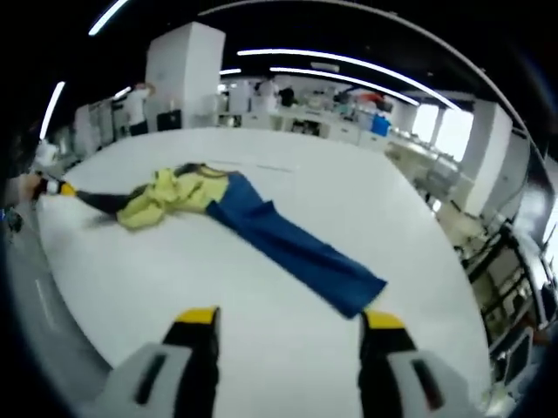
Between pixel (x=190, y=116) and pixel (x=137, y=158), the one that comes first in depth is pixel (x=137, y=158).
From where the picture was taken, pixel (x=292, y=154) is about 65.0 cm away.
A string stretched from pixel (x=137, y=158) to pixel (x=166, y=313) would measure 81.9 cm.
Relative to the camera, pixel (x=144, y=309) sits at a depth of 16.2 cm.
